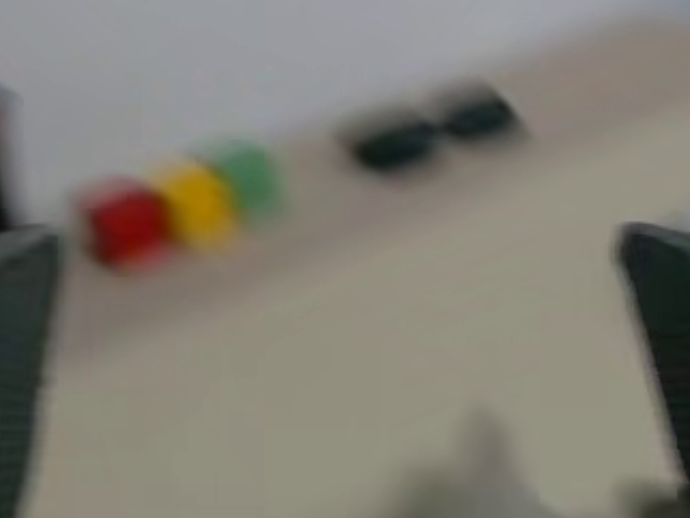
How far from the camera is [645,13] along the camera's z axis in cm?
86.5

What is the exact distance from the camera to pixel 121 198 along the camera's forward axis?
1.704 feet

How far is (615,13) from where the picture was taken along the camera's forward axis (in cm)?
87.1

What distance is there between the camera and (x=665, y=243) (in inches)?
3.82

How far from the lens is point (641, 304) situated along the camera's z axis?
4.11 inches

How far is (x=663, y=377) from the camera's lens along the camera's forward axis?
10.0 cm

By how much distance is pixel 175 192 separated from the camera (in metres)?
0.532
